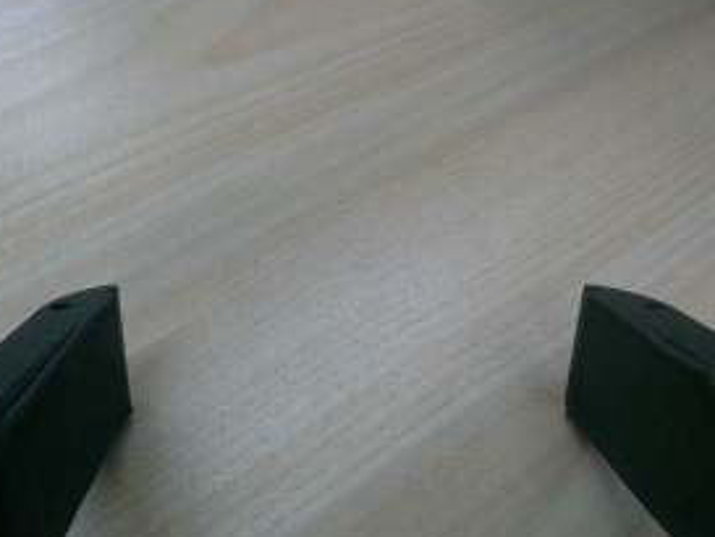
From the viewpoint of this photo, pixel column 30, row 6 is 15.5cm away.
Between pixel column 302, row 430 and pixel column 341, row 90, the one more in the foreground is pixel column 302, row 430.
In this image, pixel column 27, row 11 is behind pixel column 462, row 383 by roughly 4.1cm.
The Euclidean distance from pixel column 485, row 187 to pixel column 341, row 90 measures 4.5cm.
